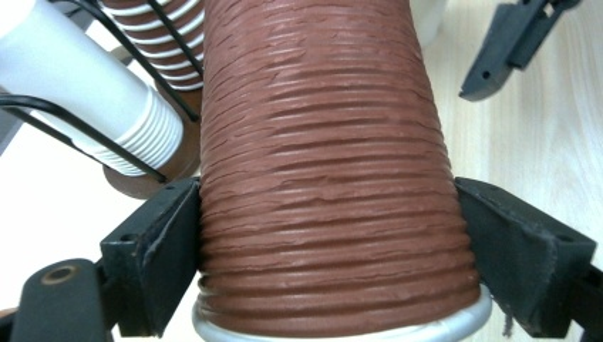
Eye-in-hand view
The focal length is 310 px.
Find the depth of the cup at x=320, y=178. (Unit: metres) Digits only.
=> 0.063
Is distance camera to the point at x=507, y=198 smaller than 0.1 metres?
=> Yes
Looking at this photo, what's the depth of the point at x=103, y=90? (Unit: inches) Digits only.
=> 8.2
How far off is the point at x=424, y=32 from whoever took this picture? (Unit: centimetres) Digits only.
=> 26.9
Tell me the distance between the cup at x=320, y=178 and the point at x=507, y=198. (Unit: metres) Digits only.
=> 0.045
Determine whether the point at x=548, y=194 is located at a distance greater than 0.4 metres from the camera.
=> No
